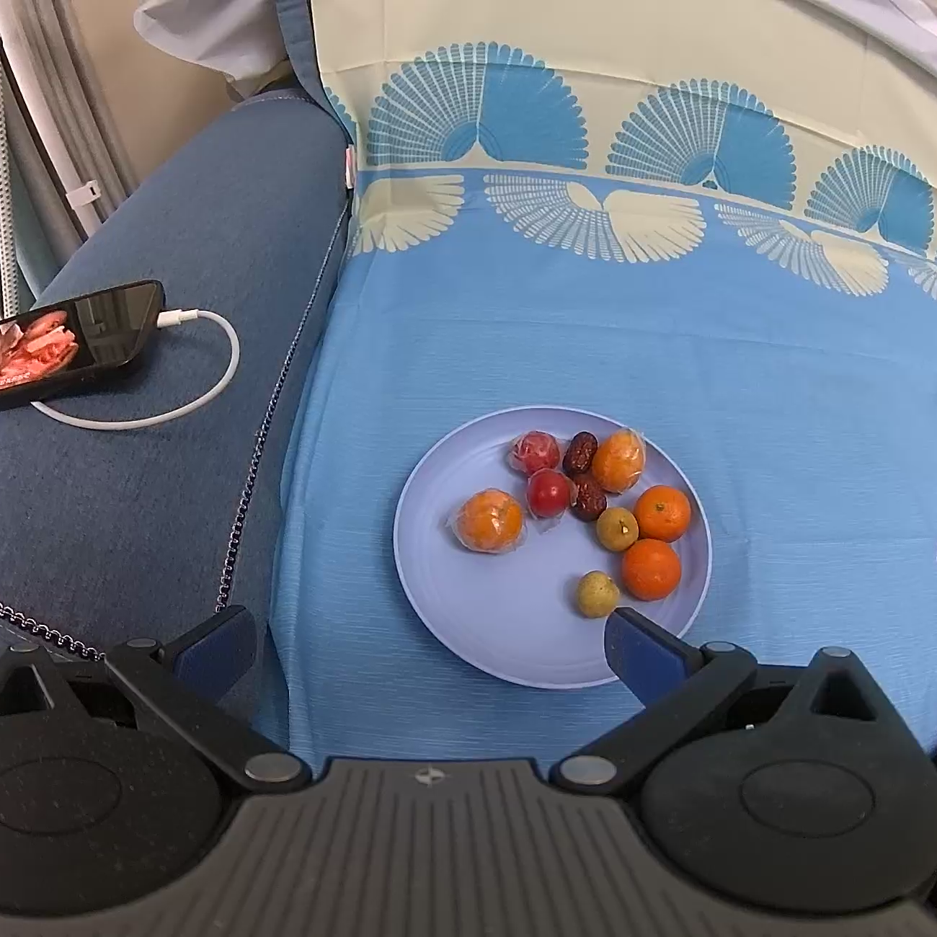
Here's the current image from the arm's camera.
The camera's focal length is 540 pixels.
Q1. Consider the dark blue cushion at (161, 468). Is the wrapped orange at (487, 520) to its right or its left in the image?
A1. Right

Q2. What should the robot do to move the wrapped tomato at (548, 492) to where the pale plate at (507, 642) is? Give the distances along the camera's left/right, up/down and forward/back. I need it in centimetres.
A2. 2.8 centimetres to the left, 8.5 centimetres down, 2.9 centimetres back

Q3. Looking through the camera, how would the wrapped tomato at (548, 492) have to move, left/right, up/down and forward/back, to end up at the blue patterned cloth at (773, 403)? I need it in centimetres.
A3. 21.8 centimetres to the right, 7.3 centimetres up, 6.3 centimetres forward

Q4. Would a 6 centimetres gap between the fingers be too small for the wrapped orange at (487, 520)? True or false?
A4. False

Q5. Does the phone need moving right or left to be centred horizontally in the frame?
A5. Right

